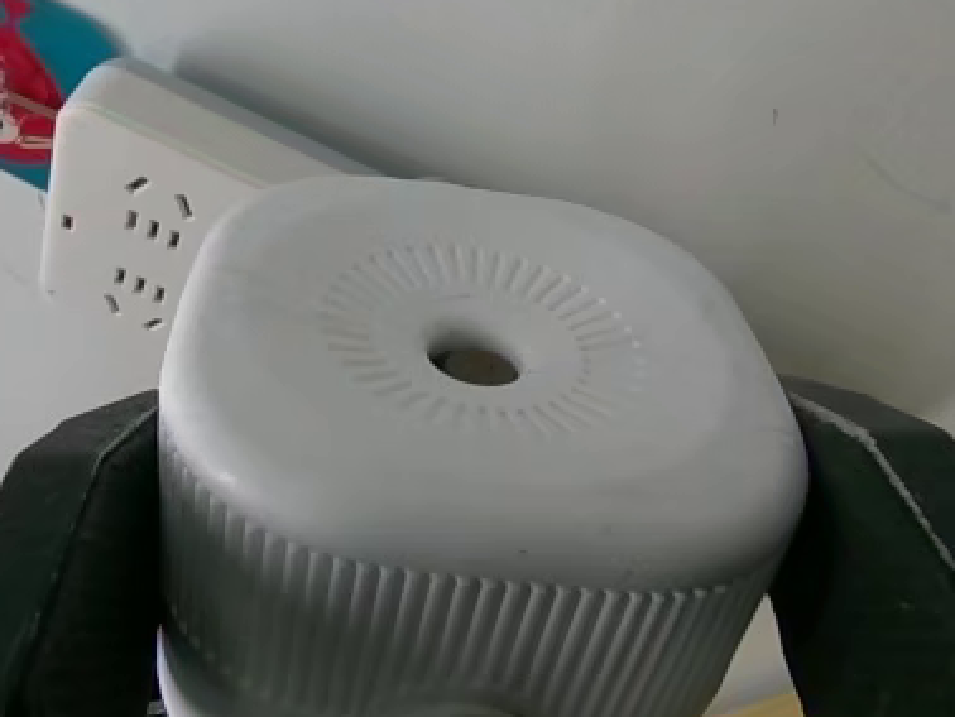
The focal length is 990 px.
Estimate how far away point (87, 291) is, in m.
0.284
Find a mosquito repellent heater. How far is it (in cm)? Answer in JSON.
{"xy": [483, 463], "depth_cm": 7.6}
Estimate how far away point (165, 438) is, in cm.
8.0
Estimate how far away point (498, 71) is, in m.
0.245
